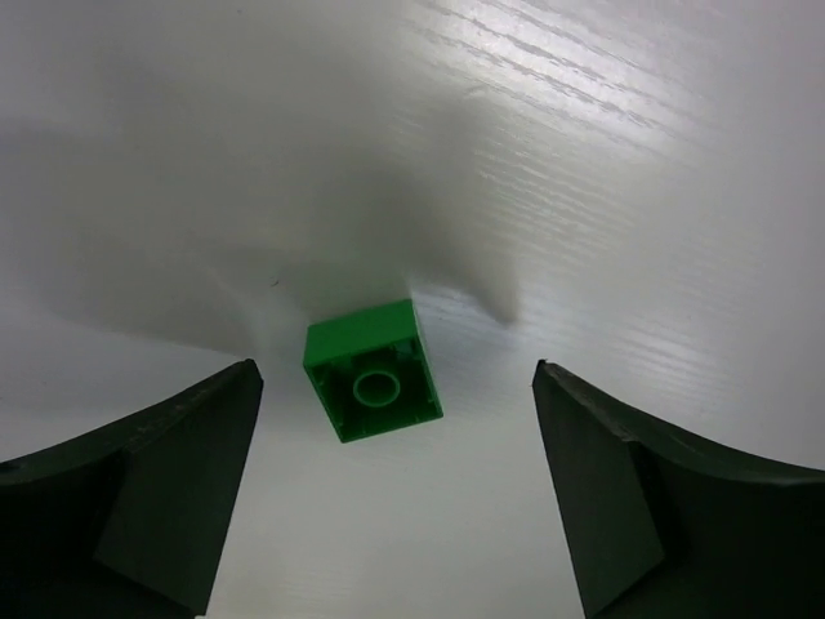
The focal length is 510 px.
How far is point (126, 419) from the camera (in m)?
0.100
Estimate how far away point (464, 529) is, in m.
0.211
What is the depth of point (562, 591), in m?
0.246
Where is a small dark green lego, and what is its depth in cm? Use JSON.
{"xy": [365, 360], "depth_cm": 13.9}
